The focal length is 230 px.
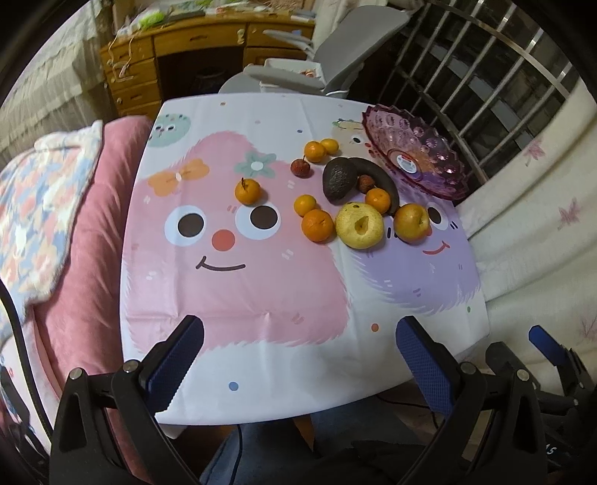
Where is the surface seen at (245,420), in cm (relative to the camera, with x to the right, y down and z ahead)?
(-6.8, 21.7, 23.6)

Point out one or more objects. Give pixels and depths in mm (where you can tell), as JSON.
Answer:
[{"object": "cartoon-print cloth", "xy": [239, 284], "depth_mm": 300}, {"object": "reddish apple", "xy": [411, 222], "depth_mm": 332}, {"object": "patterned blanket", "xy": [41, 194]}, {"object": "dark avocado", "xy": [338, 175], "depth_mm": 339}, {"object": "dark banana", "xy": [377, 179], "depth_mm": 390}, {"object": "yellow pear", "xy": [359, 225], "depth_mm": 315}]

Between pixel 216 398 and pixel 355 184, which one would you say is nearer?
pixel 216 398

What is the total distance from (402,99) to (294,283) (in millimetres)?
860

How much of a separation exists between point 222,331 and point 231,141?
33.4cm

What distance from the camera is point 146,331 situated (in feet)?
0.819

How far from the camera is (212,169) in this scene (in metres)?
0.357

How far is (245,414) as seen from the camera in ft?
0.783

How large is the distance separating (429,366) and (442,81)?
0.852 meters

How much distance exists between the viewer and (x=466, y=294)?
36.6 cm

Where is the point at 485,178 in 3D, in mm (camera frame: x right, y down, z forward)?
(504, -200, 440)

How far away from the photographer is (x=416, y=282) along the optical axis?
13.84 inches

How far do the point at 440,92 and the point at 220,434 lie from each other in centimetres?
154.7

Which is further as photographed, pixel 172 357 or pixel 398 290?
pixel 398 290

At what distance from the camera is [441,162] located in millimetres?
447

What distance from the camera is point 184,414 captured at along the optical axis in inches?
8.69

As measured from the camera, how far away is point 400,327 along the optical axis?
4.04 inches

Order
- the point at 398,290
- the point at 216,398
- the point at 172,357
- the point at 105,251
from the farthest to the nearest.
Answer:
the point at 105,251 > the point at 398,290 > the point at 216,398 > the point at 172,357
